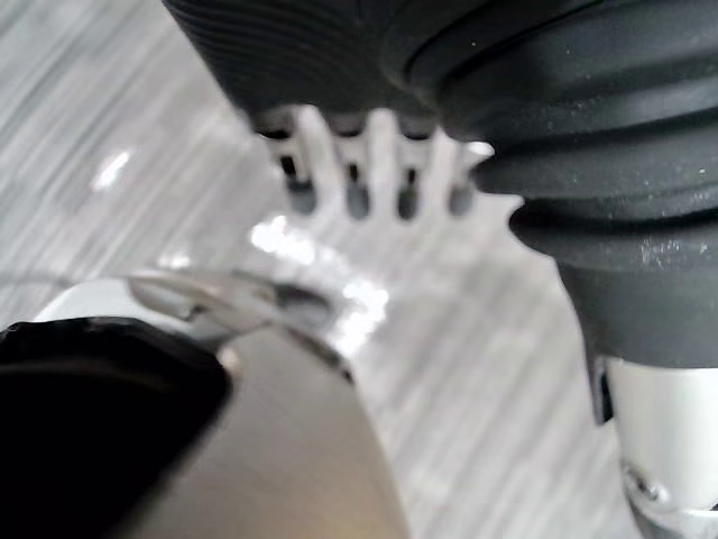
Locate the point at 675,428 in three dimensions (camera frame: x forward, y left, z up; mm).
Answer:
(68, -61, -30)

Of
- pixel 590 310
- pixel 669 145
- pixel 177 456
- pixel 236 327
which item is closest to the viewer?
pixel 669 145

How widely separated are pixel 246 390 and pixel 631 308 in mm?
152

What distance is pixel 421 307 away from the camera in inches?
22.81

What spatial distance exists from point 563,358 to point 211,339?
634 millimetres

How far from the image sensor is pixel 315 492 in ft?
0.455

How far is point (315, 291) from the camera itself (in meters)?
0.551

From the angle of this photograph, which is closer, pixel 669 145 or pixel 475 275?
pixel 669 145

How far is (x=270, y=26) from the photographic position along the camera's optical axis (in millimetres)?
58

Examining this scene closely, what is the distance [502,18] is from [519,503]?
2.576 ft

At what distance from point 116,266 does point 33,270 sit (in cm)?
12.0

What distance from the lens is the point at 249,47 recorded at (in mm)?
65

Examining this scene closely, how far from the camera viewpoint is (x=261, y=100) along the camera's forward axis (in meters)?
0.084

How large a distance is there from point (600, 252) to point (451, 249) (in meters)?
0.533

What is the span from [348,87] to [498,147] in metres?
0.035

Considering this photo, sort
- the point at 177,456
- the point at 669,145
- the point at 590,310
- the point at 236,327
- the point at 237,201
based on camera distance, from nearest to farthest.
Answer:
the point at 669,145
the point at 590,310
the point at 177,456
the point at 236,327
the point at 237,201

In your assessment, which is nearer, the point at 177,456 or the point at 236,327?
the point at 177,456

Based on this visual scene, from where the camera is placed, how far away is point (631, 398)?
0.070 meters

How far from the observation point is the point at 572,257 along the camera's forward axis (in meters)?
0.065

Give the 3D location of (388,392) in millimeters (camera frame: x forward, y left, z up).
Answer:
(579, -33, -191)

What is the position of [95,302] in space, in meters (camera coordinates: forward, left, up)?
(0.201, 0.162, -0.013)

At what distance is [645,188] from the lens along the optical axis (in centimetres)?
5.2

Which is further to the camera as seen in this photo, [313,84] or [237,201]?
[237,201]
